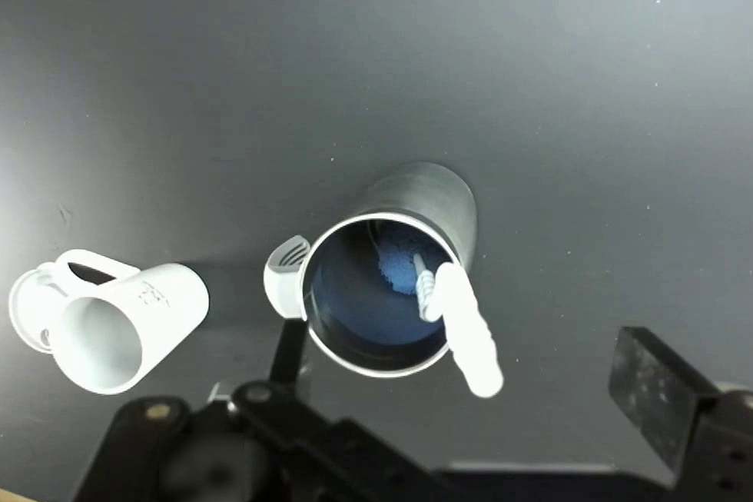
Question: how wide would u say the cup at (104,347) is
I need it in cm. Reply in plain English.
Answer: The cup at (104,347) measures 7.8 centimetres across.

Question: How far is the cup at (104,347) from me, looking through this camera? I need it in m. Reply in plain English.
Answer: The distance from the camera to the cup at (104,347) is 0.491 metres.

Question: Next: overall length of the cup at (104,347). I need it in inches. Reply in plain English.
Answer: The span of the cup at (104,347) along its longest direction is 5.5 inches.

